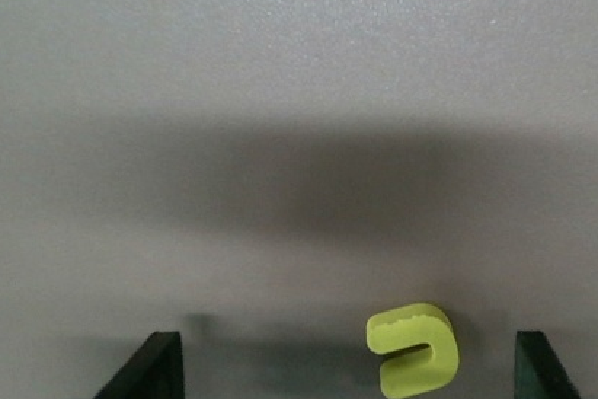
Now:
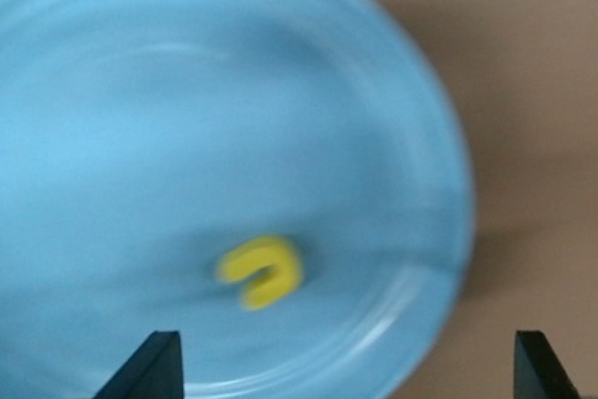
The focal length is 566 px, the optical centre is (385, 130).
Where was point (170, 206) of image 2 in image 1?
out of view
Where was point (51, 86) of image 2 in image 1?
out of view
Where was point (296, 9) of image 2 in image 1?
out of view
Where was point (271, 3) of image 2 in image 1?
out of view
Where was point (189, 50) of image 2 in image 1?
out of view
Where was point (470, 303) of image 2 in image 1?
out of view
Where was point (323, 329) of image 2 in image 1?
out of view
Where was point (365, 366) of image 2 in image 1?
out of view
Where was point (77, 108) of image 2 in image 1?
out of view
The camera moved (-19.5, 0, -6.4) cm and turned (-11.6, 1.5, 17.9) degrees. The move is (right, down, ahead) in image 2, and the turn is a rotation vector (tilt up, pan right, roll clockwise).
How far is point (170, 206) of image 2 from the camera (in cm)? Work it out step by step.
In image 1: out of view, so can't triangulate
Estimated depth ≈ 19.7 cm
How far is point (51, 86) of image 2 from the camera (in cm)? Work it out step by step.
In image 1: out of view, so can't triangulate
Estimated depth ≈ 18.0 cm
